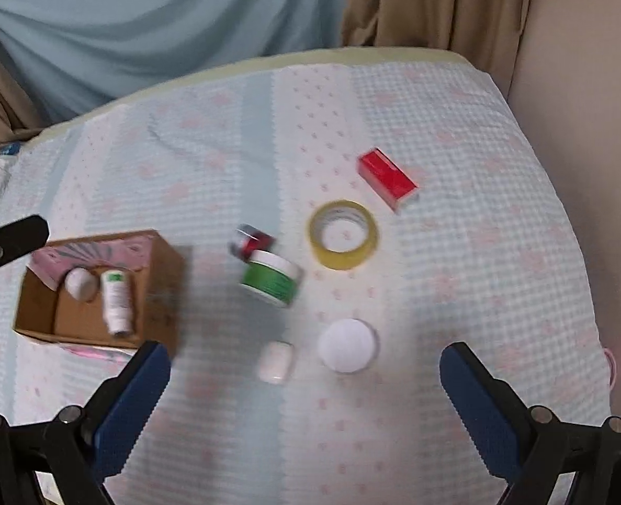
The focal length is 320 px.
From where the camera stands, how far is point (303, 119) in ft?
2.02

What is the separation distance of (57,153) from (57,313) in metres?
0.55

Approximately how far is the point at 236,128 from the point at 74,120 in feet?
2.24

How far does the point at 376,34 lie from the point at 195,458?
101.6 centimetres

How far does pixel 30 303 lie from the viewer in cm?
41.7

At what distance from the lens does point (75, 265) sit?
1.654ft

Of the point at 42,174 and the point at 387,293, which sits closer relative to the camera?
the point at 387,293

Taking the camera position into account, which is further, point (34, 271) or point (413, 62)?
point (413, 62)

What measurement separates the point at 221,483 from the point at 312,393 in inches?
7.40

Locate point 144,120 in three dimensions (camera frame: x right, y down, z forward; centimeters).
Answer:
(-42.3, -33.8, 69.3)

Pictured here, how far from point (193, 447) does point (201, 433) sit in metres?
0.03

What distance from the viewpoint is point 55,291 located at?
0.48 meters

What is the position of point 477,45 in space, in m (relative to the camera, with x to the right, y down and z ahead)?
(0.512, -0.625, 0.723)

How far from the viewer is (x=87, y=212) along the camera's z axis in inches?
23.15

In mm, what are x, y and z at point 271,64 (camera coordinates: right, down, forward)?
(-99, -486, 725)

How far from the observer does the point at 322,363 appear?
41.7 centimetres

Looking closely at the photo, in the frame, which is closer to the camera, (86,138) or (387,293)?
(387,293)

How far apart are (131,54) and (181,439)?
46.12 inches

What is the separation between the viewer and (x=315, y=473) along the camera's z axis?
0.34 metres

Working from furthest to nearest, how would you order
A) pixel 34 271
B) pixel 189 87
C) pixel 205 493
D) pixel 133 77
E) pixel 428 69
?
pixel 133 77
pixel 189 87
pixel 428 69
pixel 34 271
pixel 205 493

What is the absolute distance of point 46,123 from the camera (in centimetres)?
98.1

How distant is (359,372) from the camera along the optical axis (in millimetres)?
405

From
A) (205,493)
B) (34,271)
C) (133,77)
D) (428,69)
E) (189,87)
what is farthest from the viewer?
(133,77)
